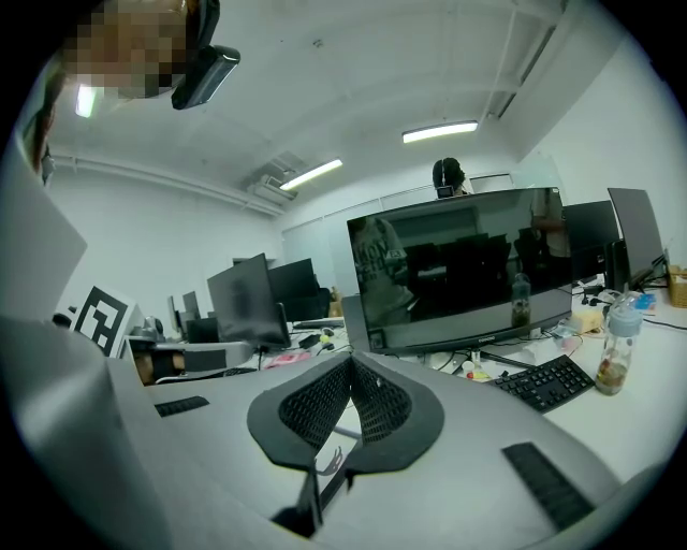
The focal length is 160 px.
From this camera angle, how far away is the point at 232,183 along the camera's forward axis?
274.8cm

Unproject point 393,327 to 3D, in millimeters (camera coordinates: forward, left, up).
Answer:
(389, -109, -132)

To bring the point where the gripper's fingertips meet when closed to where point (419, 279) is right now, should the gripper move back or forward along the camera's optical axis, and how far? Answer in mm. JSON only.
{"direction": "forward", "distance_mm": 253}

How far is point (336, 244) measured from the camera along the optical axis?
3195 millimetres

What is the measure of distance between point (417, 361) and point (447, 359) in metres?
0.10

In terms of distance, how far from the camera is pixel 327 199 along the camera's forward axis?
3187 mm

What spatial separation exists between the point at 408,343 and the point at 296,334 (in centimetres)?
78.5

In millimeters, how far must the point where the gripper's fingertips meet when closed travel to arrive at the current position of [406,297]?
302

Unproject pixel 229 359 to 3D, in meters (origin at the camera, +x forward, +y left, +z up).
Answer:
(0.126, 0.118, -0.083)

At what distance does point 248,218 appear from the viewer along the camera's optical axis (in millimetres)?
3060

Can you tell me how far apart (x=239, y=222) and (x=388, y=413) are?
3765 millimetres

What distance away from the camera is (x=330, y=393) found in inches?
3.13

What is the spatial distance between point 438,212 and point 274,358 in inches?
33.34

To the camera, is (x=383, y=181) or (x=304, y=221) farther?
(x=304, y=221)

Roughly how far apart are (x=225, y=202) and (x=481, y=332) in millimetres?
3910

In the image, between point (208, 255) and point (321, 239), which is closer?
point (208, 255)

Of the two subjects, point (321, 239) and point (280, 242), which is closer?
point (321, 239)

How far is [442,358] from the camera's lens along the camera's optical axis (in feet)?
1.38

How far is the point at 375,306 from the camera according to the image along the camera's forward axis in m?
0.40

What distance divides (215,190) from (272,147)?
1.23 metres

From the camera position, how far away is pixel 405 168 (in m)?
2.61

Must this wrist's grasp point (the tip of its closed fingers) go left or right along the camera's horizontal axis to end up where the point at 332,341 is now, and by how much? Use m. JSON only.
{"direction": "left", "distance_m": 0.080}

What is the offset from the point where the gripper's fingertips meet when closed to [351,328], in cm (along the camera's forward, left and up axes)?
(46.8, -1.4, -14.4)

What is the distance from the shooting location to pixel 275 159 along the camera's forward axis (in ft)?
8.36

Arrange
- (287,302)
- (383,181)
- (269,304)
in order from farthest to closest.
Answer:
(383,181) → (287,302) → (269,304)

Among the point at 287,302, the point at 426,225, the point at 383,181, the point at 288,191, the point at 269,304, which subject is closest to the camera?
the point at 426,225

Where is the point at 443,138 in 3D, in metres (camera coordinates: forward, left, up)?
(2.266, -1.780, 2.581)
